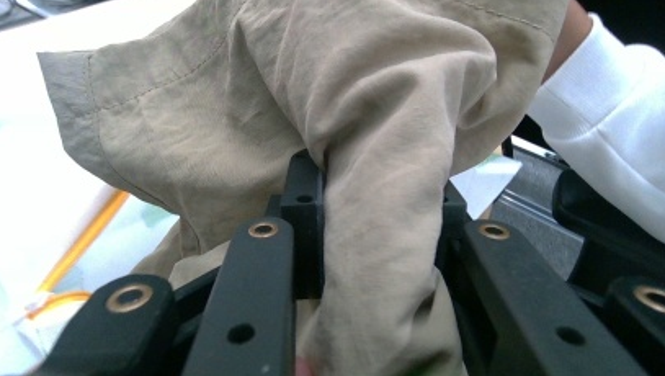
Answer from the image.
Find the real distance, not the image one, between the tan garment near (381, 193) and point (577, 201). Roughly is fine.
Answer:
about 14 inches
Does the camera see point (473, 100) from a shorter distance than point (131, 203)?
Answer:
yes
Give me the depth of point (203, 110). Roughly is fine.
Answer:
about 5 inches
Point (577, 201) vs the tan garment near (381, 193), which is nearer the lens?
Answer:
the tan garment near (381, 193)
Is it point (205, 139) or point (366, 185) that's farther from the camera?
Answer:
point (205, 139)
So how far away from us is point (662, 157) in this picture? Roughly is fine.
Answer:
about 10 inches
